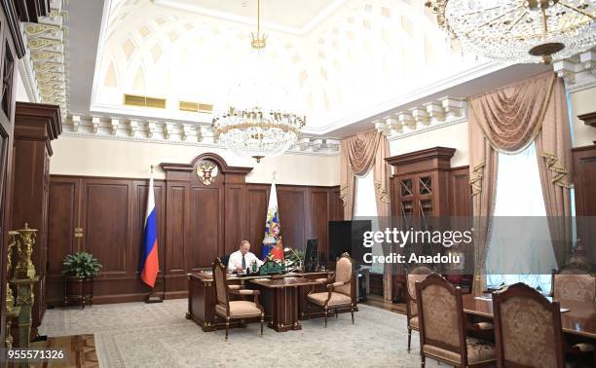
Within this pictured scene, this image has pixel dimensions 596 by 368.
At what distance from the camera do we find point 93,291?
8.62 metres

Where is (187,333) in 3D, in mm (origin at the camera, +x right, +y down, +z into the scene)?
(-1496, 2023, 6160)

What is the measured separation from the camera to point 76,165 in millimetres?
8719

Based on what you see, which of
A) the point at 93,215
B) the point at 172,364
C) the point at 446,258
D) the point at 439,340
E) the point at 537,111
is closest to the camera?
the point at 439,340

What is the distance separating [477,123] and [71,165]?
7.32 meters

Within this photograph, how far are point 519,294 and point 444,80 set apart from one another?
13.9 feet

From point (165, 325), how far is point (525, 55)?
5.72m

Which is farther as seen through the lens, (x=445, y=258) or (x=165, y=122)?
(x=165, y=122)

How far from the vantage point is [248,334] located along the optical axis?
6.12 metres

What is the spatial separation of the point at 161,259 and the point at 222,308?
363cm

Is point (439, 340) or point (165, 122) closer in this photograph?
point (439, 340)

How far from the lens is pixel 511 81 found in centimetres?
650

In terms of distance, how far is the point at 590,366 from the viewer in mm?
3604

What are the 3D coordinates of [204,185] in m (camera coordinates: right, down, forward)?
(-1.98, 0.03, 9.70)

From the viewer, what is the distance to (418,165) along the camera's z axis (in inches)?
314

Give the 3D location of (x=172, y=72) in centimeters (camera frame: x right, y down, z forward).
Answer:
(-248, -221, 901)

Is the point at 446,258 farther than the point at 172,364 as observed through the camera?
Yes

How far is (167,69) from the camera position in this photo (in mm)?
8953

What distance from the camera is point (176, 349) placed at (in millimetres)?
5395

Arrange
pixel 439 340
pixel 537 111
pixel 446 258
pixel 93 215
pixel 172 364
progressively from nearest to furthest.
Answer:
pixel 439 340
pixel 172 364
pixel 537 111
pixel 446 258
pixel 93 215

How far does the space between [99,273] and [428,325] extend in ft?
22.0

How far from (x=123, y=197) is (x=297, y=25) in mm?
4870

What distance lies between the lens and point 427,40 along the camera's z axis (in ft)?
23.9
